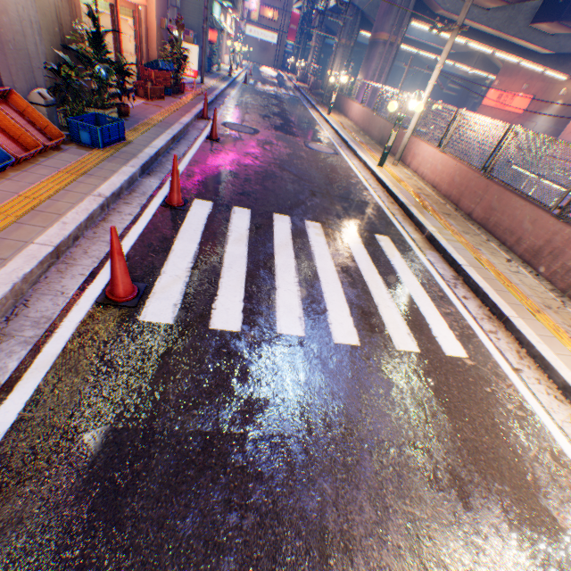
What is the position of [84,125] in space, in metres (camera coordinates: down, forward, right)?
(-3.02, 5.39, -3.80)

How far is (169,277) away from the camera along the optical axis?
359 centimetres

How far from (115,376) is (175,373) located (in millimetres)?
484

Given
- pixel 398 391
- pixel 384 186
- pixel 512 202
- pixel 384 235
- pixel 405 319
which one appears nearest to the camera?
pixel 398 391

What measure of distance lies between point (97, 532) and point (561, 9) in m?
30.4

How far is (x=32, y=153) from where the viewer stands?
4465 millimetres

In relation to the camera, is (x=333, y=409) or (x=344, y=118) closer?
(x=333, y=409)

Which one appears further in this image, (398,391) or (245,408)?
(398,391)

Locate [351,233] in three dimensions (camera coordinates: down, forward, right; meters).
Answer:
(-1.08, 5.91, 1.36)

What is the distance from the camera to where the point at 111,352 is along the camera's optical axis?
2.63 m

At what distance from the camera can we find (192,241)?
432 cm

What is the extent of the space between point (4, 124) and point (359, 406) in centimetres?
654

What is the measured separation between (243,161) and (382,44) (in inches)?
798

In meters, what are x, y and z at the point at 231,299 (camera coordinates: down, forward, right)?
(0.17, 3.56, -0.67)

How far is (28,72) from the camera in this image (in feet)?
17.3

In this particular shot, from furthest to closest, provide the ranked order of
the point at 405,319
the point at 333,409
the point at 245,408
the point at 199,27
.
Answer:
the point at 199,27 → the point at 405,319 → the point at 333,409 → the point at 245,408

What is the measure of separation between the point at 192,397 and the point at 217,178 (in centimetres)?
527

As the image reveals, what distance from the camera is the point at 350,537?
6.56 feet

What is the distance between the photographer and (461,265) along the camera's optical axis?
5469mm

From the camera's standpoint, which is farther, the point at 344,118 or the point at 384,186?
the point at 344,118

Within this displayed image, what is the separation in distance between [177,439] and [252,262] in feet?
8.49

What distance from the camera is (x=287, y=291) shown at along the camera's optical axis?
3945mm

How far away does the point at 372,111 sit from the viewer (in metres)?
15.5
